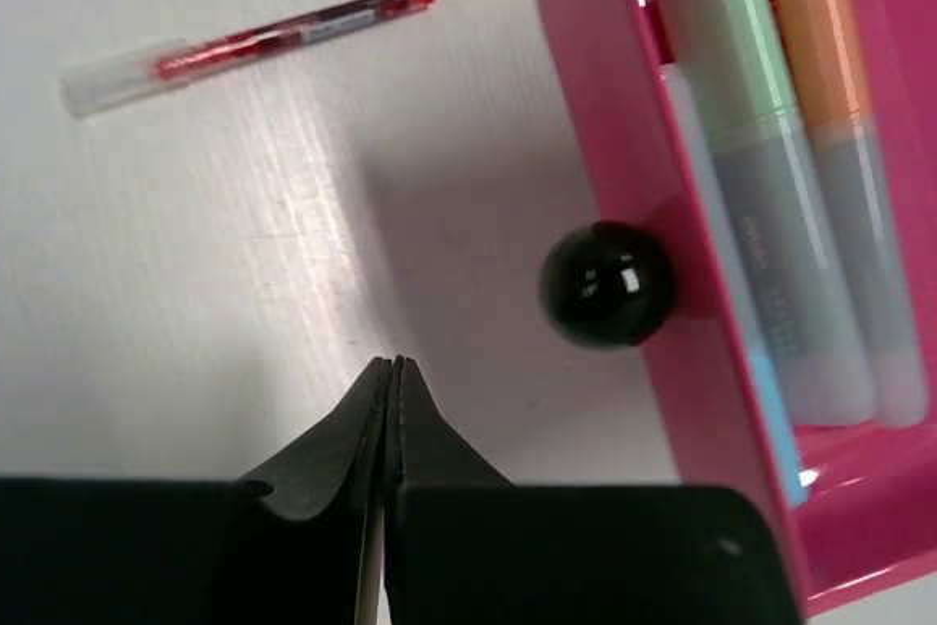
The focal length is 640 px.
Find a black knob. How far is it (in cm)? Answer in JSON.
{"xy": [607, 277], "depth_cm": 13.8}
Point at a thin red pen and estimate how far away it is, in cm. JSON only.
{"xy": [112, 83], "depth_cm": 22.1}
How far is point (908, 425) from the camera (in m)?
0.16
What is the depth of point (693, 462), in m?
0.17
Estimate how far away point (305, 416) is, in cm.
23.8
